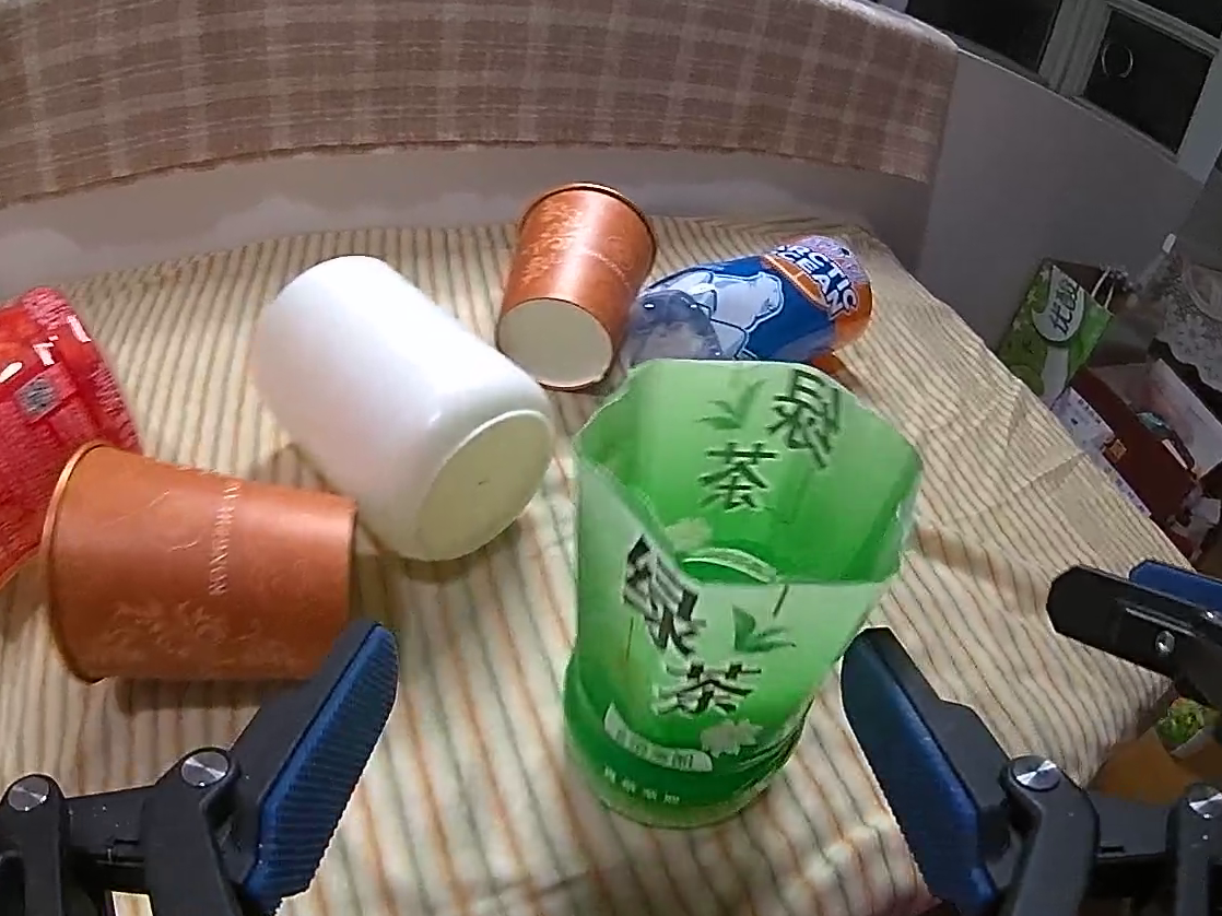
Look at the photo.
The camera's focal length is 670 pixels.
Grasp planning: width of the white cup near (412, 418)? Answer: About 6.6 cm.
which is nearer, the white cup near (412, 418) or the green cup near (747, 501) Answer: The green cup.
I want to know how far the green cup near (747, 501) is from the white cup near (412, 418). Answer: About 9.6 cm.
